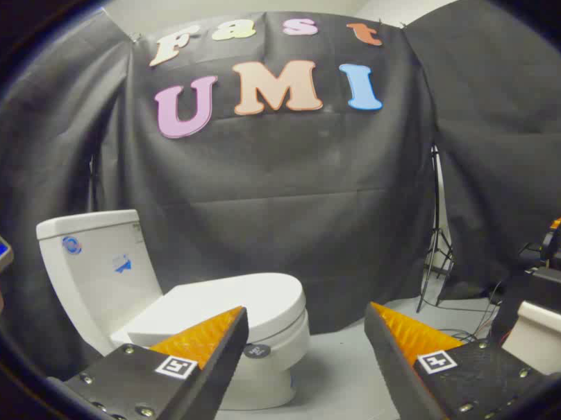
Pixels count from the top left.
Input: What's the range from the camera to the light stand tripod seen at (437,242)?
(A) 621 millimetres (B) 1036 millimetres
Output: (B)
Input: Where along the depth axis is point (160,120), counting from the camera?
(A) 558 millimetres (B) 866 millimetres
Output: (B)
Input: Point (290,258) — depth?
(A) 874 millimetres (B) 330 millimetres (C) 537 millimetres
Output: (A)
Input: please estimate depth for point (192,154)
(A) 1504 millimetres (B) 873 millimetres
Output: (B)
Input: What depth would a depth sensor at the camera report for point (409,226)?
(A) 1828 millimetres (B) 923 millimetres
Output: (B)
